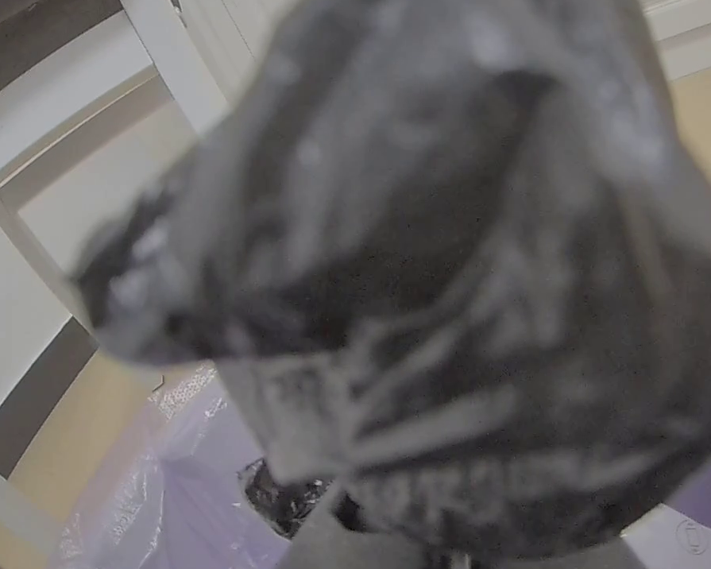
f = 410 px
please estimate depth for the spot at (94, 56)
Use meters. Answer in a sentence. It's 0.194 meters away.
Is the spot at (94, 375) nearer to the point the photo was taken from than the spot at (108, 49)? No
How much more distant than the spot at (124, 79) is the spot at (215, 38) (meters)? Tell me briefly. 0.482 meters.
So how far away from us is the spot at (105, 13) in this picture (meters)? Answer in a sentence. The spot at (105, 13) sits about 0.188 meters away.
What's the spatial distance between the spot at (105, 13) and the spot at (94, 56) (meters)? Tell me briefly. Somewhere around 0.025 meters.
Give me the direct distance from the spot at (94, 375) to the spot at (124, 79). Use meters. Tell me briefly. 0.854 meters
